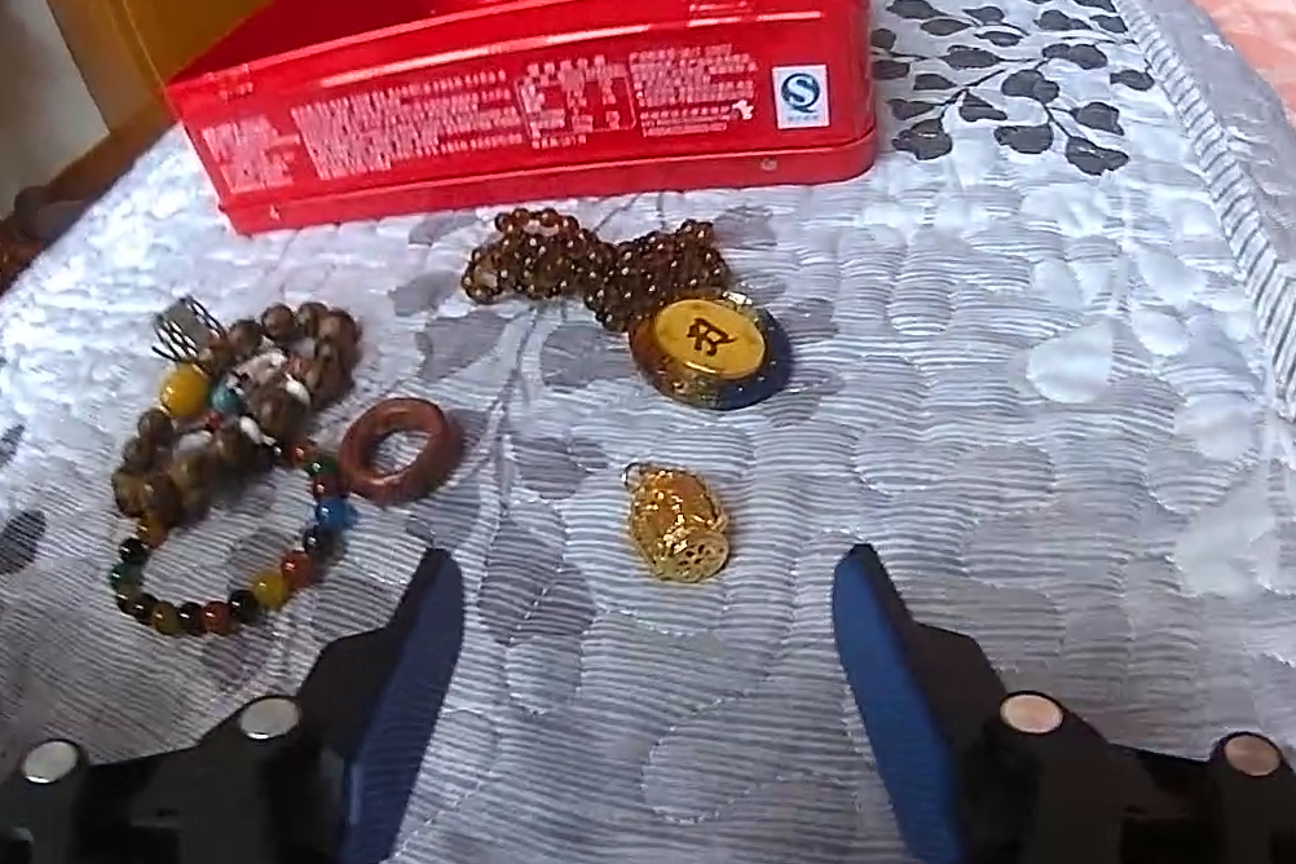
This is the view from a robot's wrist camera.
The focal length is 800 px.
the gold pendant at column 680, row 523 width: 0.8 inches
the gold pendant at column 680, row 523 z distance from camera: 6.0 inches
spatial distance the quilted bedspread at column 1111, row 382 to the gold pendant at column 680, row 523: 4.1 inches
